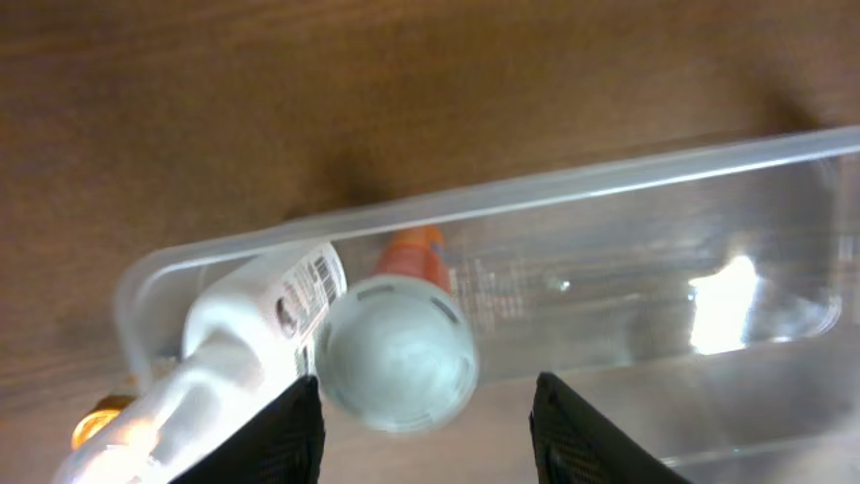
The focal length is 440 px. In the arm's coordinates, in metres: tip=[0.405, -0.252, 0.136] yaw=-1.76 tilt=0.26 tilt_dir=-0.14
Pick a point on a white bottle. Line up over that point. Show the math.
White bottle: at (258, 315)
Spot straight below the gripper: (427, 397)
Offset right in the image: about -0.055 m
Offset up in the image: about 0.002 m
Image right, in the arm's axes = (cos(yaw), sin(yaw)) = (cos(-1.76), sin(-1.76)) = (-0.188, -0.982)
Image up, in the arm's axes = (-sin(yaw), cos(yaw)) = (0.982, -0.188)
Move = offset right * image right + offset up * image up = -0.055 * (-0.188, -0.982) + 0.002 * (0.982, -0.188) = (0.012, 0.054) m
New position = tip + move = (0.405, -0.252) + (0.012, 0.054) = (0.417, -0.198) m
Distance to move = sqrt(0.012^2 + 0.054^2) = 0.055 m
Lined up before moving (within 0.02 m)? 0.055 >= 0.02, so no
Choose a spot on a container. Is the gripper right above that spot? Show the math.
Container: at (652, 270)
Spot straight below the gripper: (427, 397)
Offset right in the image: about 0.116 m
Offset up in the image: about -0.007 m (measured parallel to the ground, though from here the point appears above the landing spot)
Image right, in the arm's axes = (cos(yaw), sin(yaw)) = (cos(-1.76), sin(-1.76)) = (-0.188, -0.982)
Image up, in the arm's axes = (-sin(yaw), cos(yaw)) = (0.982, -0.188)
Move = offset right * image right + offset up * image up = 0.116 * (-0.188, -0.982) + (-0.007) * (0.982, -0.188) = (-0.029, -0.113) m
New position = tip + move = (0.405, -0.252) + (-0.029, -0.113) = (0.376, -0.365) m
Distance to move = sqrt((-0.029)^2 + (-0.113)^2) = 0.117 m
Lined up (within 0.02 m)? 0.117 >= 0.02, so no
